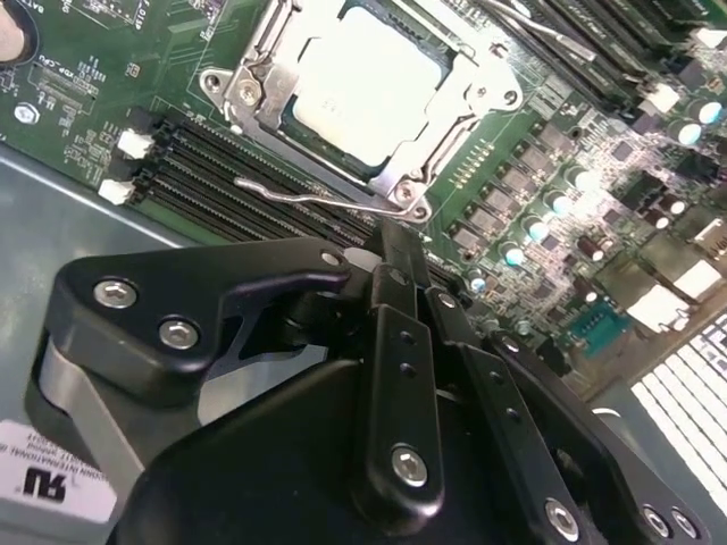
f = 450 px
Q: is the cpu at 361,85 further away than 13 cm from cam
A: yes
Q: Need the farther of the lever at 280,196 and pixel 185,399 from the camera.
A: The lever at 280,196 sits farther back.
Q: camera to pixel 177,411 distance pls
A: It's 7.0 cm away.
Q: depth from camera for pixel 144,198
A: 17.8 cm or so.
Q: Camera-to-pixel 325,148 range?
A: Around 17.4 cm.
Q: Pixel 498,52 — depth?
A: That's 16.1 cm.
Q: Let me know the depth of pixel 458,27.
A: The camera is 15.6 cm from pixel 458,27.
